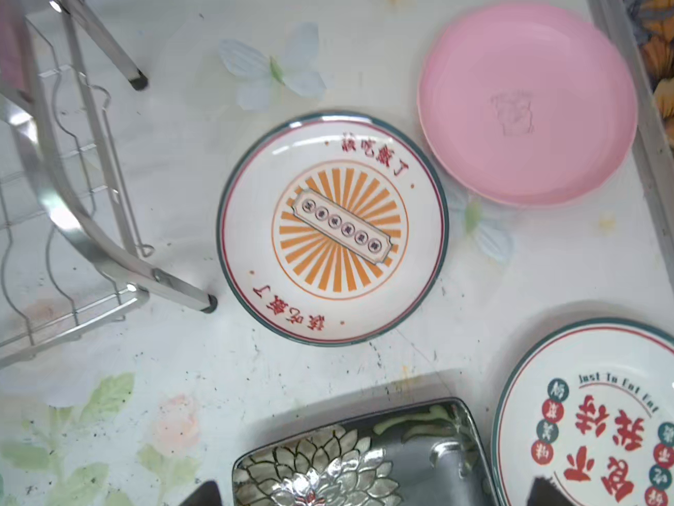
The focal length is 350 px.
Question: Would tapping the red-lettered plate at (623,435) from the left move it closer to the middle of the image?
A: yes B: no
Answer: B

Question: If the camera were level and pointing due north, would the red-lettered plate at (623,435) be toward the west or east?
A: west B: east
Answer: B

